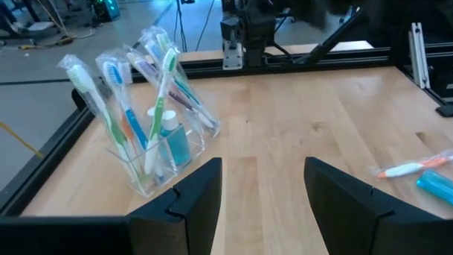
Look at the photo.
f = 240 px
forward distance from the jaw tips along the approach axis to the cup seen at (x=154, y=149) ... 20 cm
the cup seen at (x=154, y=149) lateral side vs the fingertips ... left
